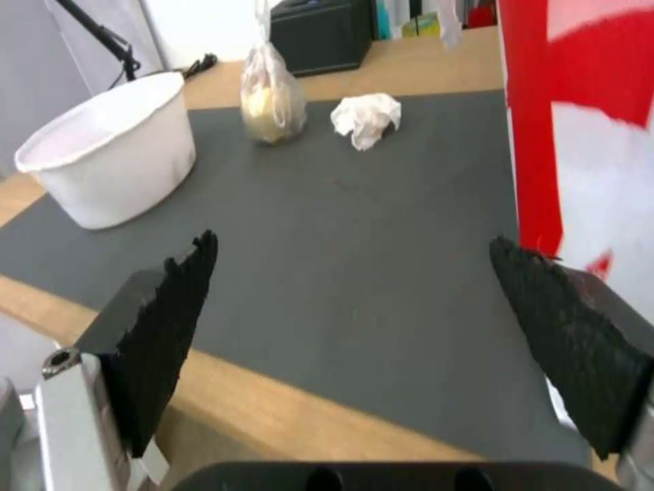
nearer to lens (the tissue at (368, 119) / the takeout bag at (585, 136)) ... the takeout bag
